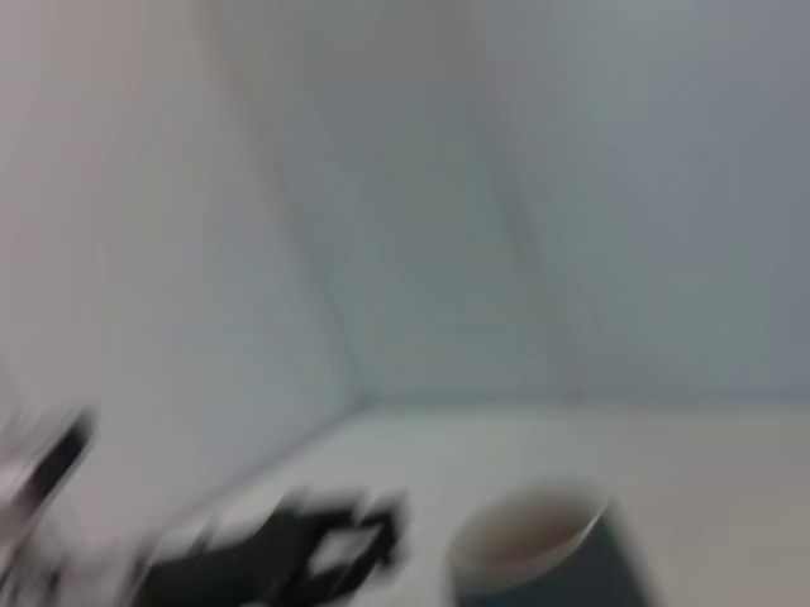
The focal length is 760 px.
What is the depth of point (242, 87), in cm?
94.7
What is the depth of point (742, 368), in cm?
58.7
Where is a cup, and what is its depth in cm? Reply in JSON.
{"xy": [566, 565], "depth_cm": 31.2}
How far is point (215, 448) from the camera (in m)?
0.913
